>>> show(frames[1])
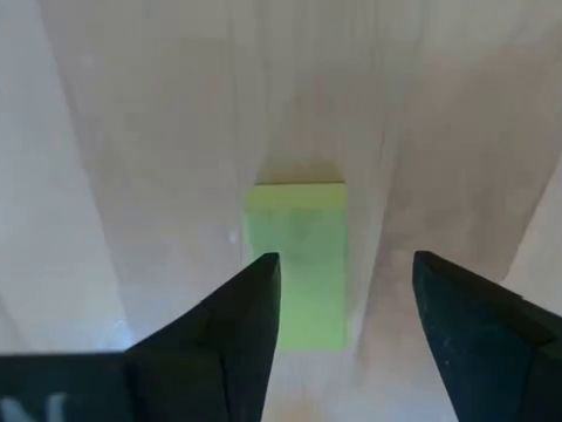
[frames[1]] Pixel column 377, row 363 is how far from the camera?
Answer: 6.1 in.
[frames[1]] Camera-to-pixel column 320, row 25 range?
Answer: 3.6 in.
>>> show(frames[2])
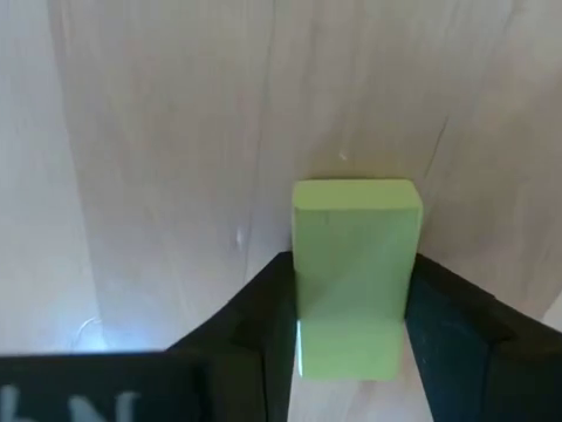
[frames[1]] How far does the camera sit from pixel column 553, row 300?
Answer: 5.1 in.
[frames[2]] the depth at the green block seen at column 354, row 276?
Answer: 3.6 in.
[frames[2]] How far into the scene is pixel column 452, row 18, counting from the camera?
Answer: 2.7 in.
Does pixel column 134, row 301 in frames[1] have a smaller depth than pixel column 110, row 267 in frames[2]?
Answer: Nope.
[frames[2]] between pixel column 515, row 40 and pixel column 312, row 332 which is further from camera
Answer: Pixel column 312, row 332.
